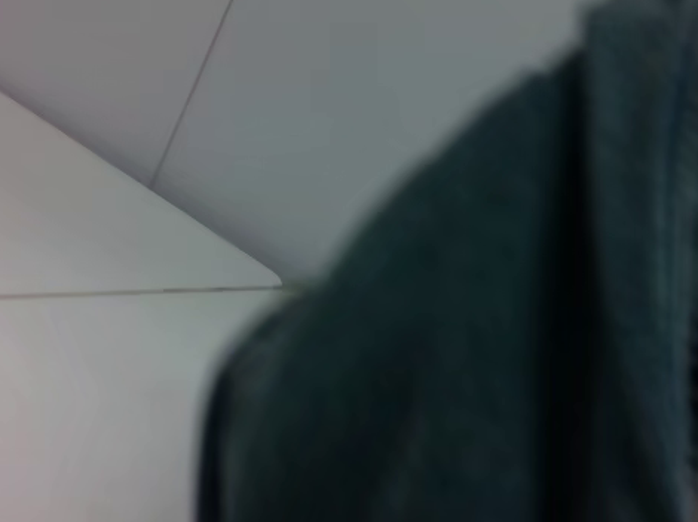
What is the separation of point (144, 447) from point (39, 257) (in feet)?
0.663

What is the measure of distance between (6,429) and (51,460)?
0.076ft

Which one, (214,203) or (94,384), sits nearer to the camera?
(94,384)

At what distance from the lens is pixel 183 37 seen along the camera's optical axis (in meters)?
0.844

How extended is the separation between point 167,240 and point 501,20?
31.2 centimetres

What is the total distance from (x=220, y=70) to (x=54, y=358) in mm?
450

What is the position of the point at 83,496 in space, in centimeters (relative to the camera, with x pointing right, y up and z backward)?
(-10.1, -9.0, -34.0)

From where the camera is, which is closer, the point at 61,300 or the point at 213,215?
the point at 61,300

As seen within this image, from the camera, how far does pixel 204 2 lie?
2.736ft

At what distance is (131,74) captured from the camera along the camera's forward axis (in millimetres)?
869

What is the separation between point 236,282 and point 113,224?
0.103 meters

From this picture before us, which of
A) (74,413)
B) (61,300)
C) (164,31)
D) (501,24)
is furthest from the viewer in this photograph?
(164,31)

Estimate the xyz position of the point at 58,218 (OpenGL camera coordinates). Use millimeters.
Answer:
(-205, 30, -638)

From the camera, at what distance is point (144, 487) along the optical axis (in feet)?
1.202

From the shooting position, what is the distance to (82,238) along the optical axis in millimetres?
623

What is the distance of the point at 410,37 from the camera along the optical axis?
2.454 feet

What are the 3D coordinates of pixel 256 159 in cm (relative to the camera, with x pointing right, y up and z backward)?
(-8.3, 9.1, -81.1)

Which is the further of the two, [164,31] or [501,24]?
[164,31]

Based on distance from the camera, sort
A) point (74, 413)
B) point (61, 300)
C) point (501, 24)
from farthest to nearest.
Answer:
1. point (501, 24)
2. point (61, 300)
3. point (74, 413)

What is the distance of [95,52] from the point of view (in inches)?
34.94

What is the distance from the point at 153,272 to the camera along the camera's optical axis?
62.6 cm

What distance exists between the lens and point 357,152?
0.768 meters

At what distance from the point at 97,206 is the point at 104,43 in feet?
0.798
